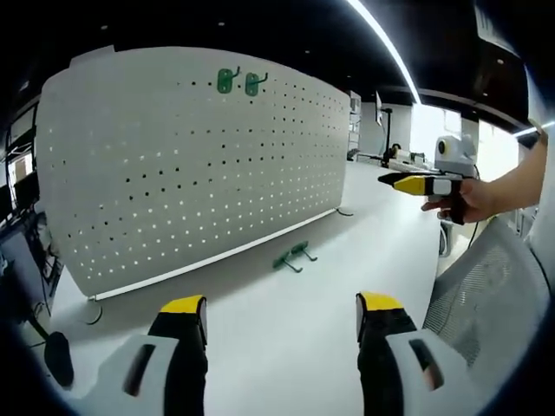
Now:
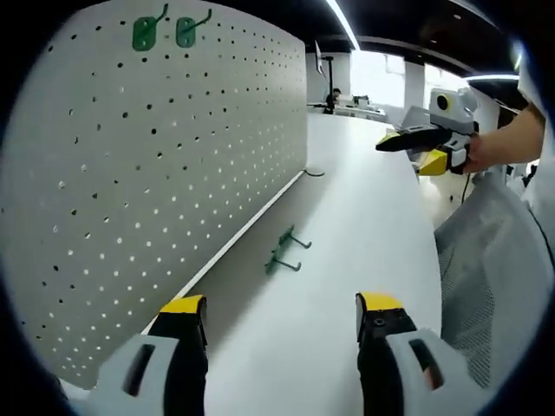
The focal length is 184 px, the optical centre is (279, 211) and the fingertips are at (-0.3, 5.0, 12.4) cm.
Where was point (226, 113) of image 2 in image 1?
[274, 147]
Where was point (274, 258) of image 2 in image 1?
[283, 258]
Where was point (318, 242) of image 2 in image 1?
[324, 259]
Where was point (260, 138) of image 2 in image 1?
[298, 171]
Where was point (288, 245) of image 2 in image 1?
[298, 256]
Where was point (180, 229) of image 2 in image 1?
[211, 217]
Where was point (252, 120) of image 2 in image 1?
[295, 156]
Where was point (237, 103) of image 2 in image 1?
[283, 141]
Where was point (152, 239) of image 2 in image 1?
[187, 216]
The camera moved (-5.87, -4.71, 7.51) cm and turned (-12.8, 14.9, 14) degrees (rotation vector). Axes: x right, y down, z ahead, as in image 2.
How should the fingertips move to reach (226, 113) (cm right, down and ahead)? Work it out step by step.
Same point in image 1: (274, 147)
Lens distortion: too large to triangulate
Estimated depth: about 21.0 cm
Right of the camera: about -6.9 cm
Down from the camera: about -12.8 cm
From the fingertips = (right, down, depth) - fingertips = (-6.9, -12.8, 21.0) - (-0.3, 5.0, 12.4) = (-6.6, -17.8, 8.6) cm
Between the fingers? no
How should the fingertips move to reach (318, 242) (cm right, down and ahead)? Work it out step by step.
Same point in image 1: (324, 259)
Lens distortion: small
Corrected for the turn = (324, 259) rotated by (12.8, -14.9, -14) degrees = (280, 210)
Disparity in x = 280 - 318 = -38 px
Pixels from centre = 280 - 279 = 1 px
Depth = (focal length * move right - pixels from centre * move ahead) / disparity = (184 * (-5.87) - 1 * 7.51) / (-38) = (-1080.08 - 7.51) / (-38) = -1087.59 / (-38) = 28.6 cm
Right of the camera: about 6.3 cm
Down from the camera: about 4.9 cm
From the fingertips = (right, down, depth) - fingertips = (6.3, 4.9, 28.6) - (-0.3, 5.0, 12.4) = (6.6, -0.1, 16.2) cm
Between the fingers? no
